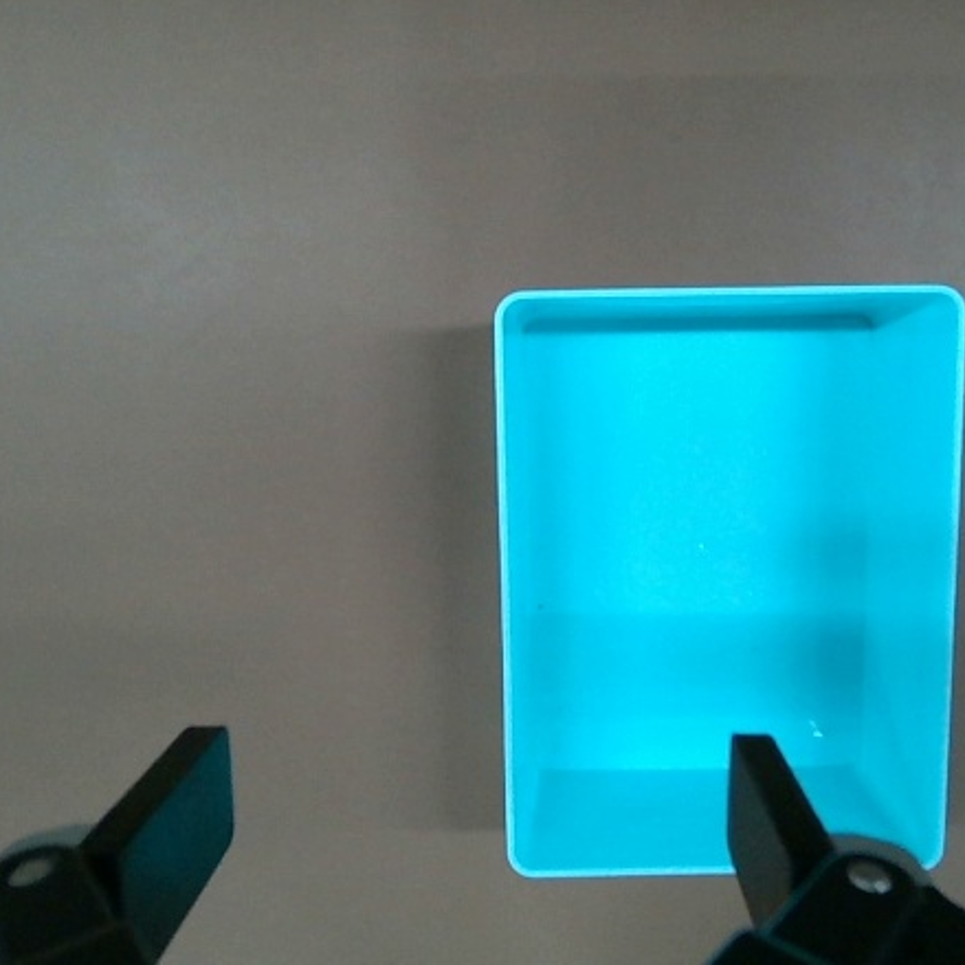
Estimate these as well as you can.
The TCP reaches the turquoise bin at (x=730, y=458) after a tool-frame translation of 13.3cm right, 0.5cm up and 37.8cm forward.
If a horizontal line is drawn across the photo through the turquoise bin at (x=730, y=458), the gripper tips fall below it.
